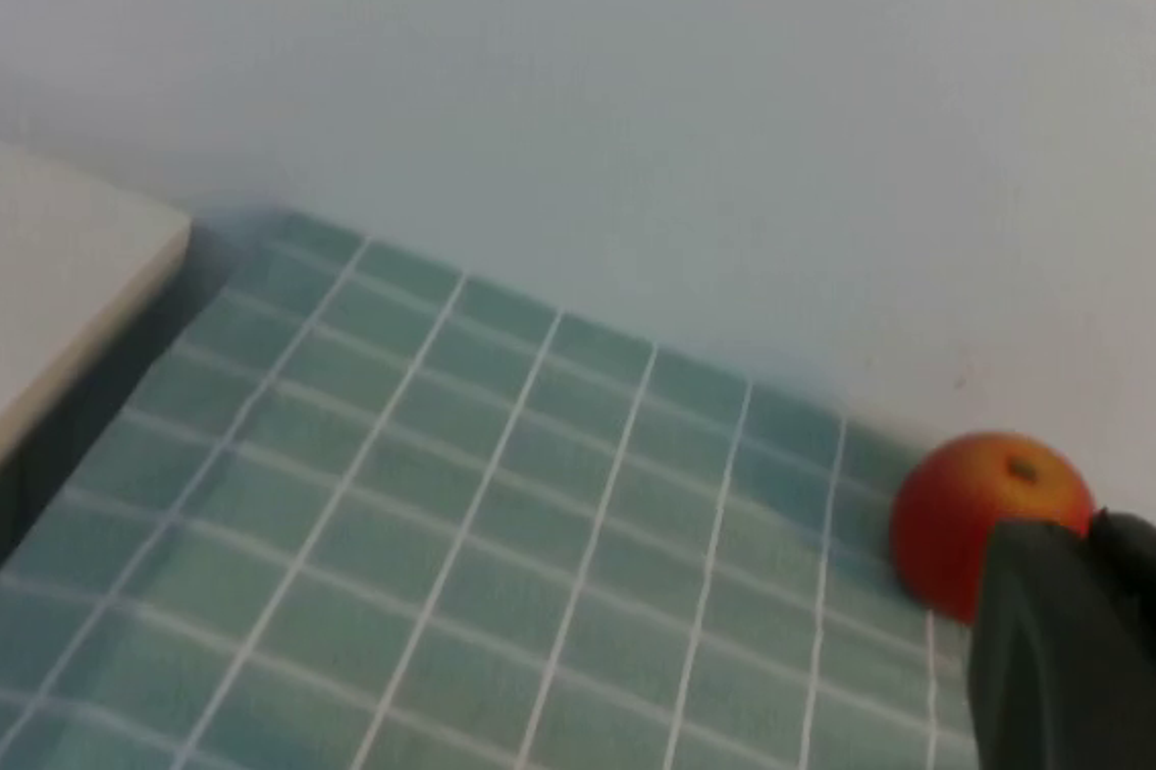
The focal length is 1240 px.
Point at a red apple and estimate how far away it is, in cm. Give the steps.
Pixel: (965, 508)
Endpoints: (898, 578), (1058, 455)
Apparent size = √((1058 - 898)² + (578 - 455)²) = 202 px
Actual size ≈ 8.4 cm
Distance = focal length · actual size / apparent size = 1240 · 8.4 / 202 = 51.6 cm
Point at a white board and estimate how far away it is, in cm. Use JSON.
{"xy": [35, 269], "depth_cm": 52.4}
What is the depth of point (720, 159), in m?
0.551
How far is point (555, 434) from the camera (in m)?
0.542
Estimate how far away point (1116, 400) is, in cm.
58.6
